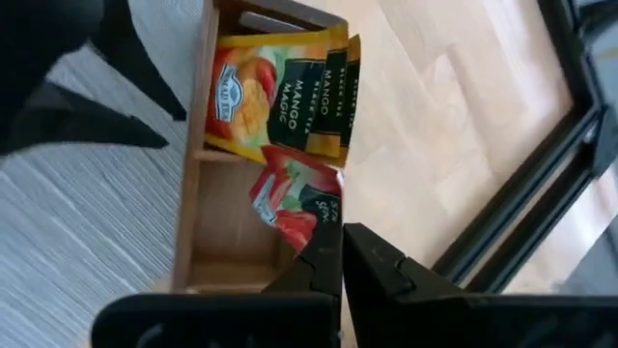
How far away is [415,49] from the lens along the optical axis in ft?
0.832

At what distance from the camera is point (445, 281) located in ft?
0.207

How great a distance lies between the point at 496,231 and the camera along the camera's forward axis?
29.4 cm

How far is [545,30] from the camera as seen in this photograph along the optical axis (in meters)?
0.302

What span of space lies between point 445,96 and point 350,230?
0.223 meters

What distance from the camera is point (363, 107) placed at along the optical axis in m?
0.244

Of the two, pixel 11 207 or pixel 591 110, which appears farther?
pixel 591 110

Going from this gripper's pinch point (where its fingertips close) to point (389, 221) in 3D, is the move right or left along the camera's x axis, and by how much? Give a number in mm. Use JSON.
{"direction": "right", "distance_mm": 57}

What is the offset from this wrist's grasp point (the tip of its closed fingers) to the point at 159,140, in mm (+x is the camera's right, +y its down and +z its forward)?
(-104, -40, 85)

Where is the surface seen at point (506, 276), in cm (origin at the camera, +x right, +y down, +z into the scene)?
(19.0, 9.8, 29.9)

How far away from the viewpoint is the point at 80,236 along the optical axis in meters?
0.187

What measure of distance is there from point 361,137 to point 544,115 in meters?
0.213

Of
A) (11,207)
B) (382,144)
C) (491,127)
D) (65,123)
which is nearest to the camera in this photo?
(65,123)

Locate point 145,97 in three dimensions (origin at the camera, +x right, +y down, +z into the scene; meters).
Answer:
(-0.101, -0.048, 0.191)

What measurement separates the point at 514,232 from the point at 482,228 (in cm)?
4.2

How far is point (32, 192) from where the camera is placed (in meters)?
0.176

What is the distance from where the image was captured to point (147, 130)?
18.5 cm

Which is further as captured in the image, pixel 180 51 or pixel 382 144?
pixel 382 144

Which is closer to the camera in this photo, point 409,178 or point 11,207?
point 11,207

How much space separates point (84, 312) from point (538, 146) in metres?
0.413

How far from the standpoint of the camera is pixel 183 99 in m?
0.198

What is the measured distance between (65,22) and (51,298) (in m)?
0.170

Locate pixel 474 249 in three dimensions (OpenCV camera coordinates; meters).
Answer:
(0.154, 0.069, 0.289)

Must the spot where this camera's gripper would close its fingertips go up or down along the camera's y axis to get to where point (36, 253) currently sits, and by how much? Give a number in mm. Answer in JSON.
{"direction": "down", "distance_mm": 27}

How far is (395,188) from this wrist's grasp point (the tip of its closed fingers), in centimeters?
16.7

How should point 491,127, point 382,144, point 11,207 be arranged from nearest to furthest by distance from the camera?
point 11,207, point 382,144, point 491,127

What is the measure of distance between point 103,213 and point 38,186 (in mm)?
36
